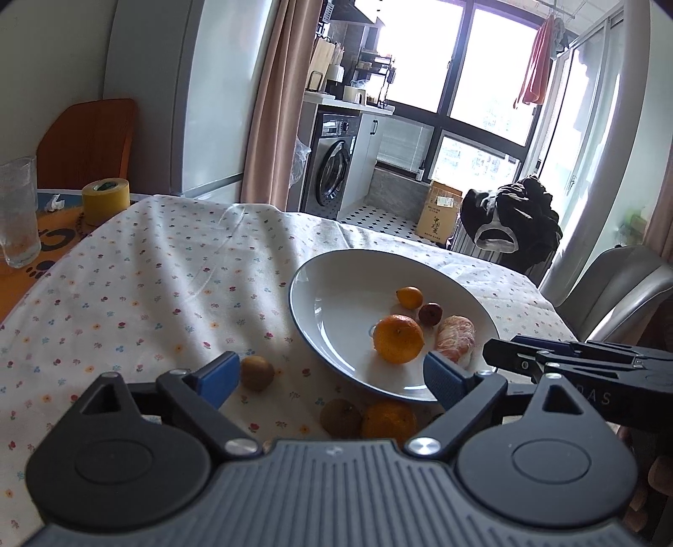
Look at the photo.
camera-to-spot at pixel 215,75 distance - 30 inches
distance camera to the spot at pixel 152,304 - 10 inches
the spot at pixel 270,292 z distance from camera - 13 inches
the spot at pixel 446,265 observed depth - 18 inches
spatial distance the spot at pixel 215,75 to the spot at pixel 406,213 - 87 inches
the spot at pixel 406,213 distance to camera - 107 inches
